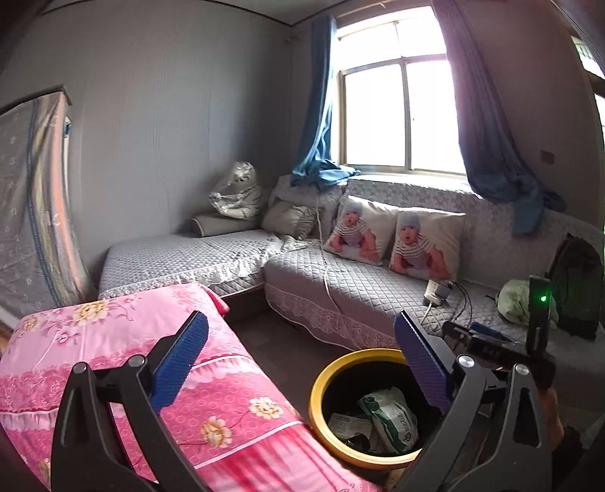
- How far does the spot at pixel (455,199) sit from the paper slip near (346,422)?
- 1.26 metres
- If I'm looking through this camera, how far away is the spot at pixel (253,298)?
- 1.31 metres
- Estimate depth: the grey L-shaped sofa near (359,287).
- 0.93 metres
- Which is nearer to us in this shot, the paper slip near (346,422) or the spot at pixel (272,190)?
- the paper slip near (346,422)
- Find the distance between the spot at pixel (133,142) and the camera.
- 1.36 metres
